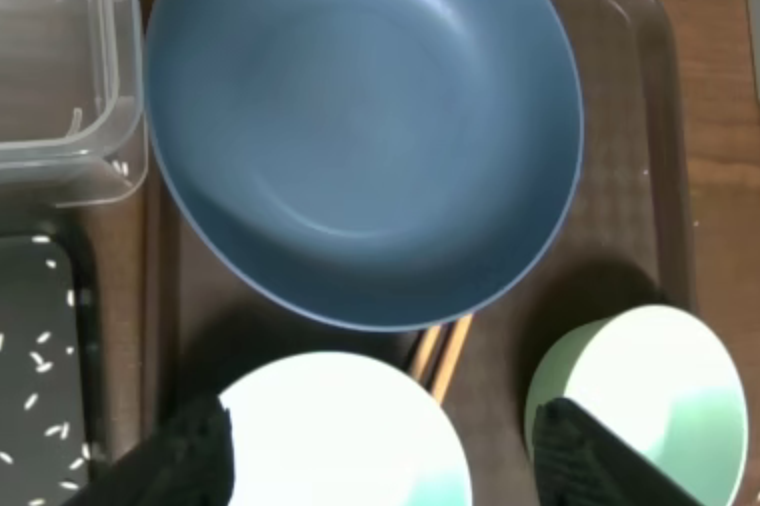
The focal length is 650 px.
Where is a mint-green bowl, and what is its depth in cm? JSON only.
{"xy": [641, 365], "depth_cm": 36.2}
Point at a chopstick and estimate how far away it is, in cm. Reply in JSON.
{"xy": [423, 359], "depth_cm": 32.0}
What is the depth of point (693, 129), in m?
0.416
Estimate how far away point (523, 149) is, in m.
0.331
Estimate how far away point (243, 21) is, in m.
0.308
